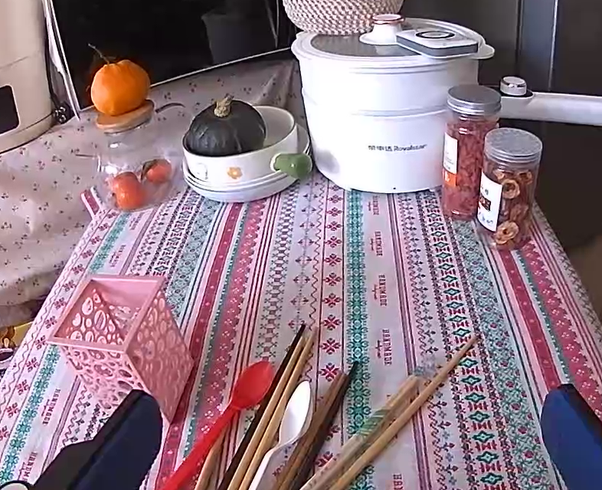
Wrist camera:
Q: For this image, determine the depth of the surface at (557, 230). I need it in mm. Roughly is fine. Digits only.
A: 802
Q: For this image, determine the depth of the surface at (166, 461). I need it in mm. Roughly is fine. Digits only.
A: 332
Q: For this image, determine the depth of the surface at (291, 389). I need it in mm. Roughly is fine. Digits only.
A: 369
